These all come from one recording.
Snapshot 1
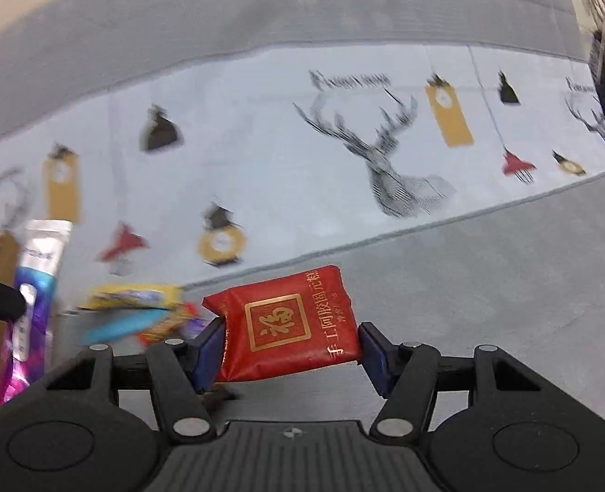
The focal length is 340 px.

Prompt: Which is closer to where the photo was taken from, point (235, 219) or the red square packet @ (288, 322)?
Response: Going with the red square packet @ (288, 322).

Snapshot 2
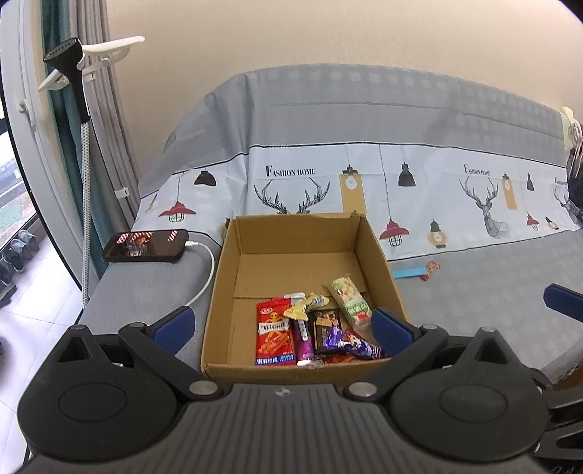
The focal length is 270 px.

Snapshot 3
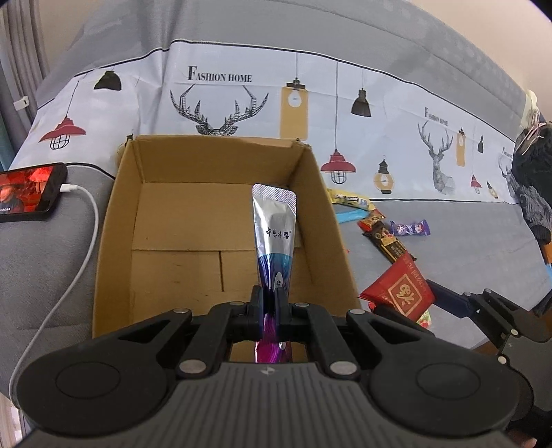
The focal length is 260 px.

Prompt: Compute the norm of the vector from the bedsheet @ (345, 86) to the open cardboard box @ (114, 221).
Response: I'd say 52 cm.

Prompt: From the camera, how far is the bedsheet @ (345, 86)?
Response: Somewhere near 49 cm.

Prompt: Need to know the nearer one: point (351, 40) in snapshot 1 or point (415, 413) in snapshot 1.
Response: Going with point (415, 413) in snapshot 1.

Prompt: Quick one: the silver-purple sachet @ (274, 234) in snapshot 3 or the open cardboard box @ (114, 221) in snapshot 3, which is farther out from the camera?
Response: The more distant is the open cardboard box.

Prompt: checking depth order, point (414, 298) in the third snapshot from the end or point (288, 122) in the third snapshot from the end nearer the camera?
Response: That would be point (414, 298) in the third snapshot from the end.

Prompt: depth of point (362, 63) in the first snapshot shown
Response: Depth: 48 cm.

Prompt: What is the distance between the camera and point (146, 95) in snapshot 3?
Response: About 40 cm.

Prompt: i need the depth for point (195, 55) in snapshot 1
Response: Maybe 44 cm.

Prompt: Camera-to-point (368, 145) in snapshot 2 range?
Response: The depth is 69 cm.

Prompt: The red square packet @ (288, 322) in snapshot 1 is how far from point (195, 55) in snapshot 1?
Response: It comes to 46 cm.

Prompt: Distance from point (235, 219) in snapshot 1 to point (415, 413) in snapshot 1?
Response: About 38 cm apart.

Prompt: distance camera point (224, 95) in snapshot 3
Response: Depth: 44 cm.

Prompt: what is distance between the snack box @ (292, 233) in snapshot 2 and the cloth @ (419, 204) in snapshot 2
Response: About 37 cm, straight-line.

